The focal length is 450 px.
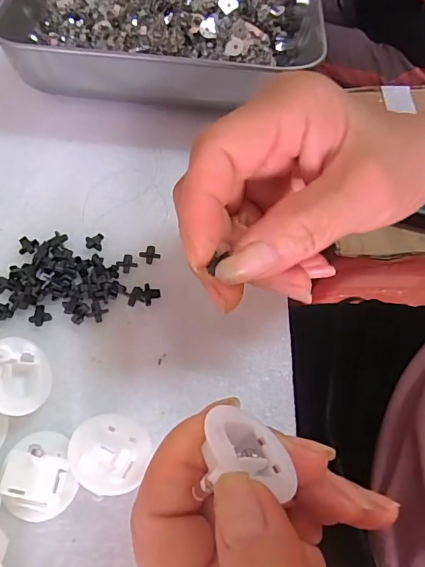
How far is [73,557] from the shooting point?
0.589 ft

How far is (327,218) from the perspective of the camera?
0.528ft

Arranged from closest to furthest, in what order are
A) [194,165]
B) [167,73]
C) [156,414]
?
[194,165] < [156,414] < [167,73]

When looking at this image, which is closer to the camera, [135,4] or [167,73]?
[167,73]

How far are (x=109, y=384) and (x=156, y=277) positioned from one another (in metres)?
0.058

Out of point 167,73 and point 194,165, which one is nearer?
point 194,165

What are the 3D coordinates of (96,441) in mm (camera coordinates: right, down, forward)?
(-50, 62, 184)

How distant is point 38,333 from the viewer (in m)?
0.213

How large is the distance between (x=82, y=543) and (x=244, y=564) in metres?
0.098

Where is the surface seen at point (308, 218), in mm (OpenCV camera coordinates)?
(32, -25, 160)

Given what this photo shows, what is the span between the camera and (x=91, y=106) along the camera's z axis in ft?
0.905

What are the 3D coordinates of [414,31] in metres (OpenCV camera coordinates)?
(0.365, -0.480, 0.831)

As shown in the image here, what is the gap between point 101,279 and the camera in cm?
21.8

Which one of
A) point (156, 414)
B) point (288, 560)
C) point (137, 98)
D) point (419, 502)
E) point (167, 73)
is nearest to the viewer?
point (288, 560)

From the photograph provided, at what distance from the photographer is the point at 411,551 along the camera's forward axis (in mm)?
297

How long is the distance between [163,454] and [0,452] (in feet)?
0.284

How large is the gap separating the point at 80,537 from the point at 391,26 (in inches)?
37.27

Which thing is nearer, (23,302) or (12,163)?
(23,302)

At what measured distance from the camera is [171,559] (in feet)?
0.441

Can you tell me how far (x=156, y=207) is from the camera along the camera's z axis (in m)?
0.248

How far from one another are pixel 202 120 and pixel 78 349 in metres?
0.162

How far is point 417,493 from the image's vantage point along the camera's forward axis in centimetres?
30.3

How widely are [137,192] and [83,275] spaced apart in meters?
0.060
